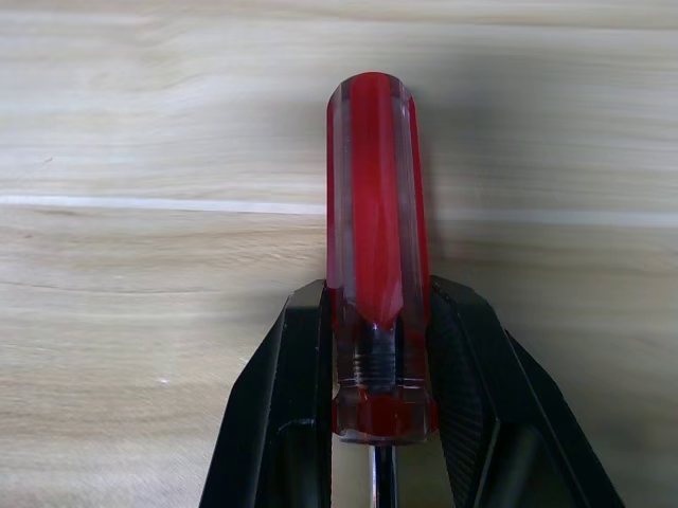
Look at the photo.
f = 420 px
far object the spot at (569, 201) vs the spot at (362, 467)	The spot at (569, 201)
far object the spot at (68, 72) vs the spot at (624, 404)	The spot at (68, 72)
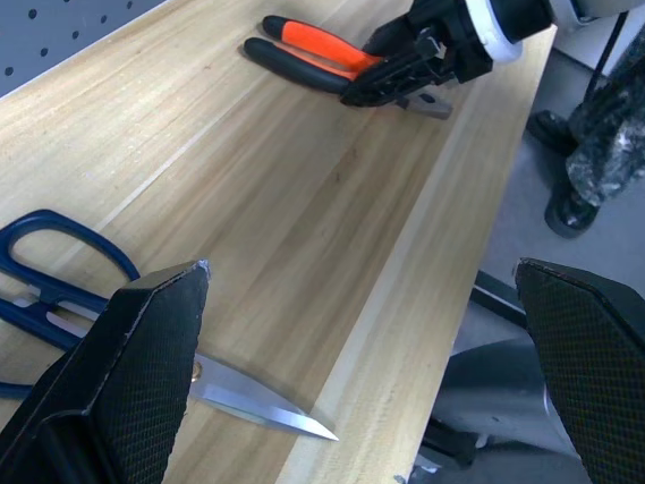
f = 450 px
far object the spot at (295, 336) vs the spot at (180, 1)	The spot at (180, 1)
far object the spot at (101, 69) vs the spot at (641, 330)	The spot at (101, 69)
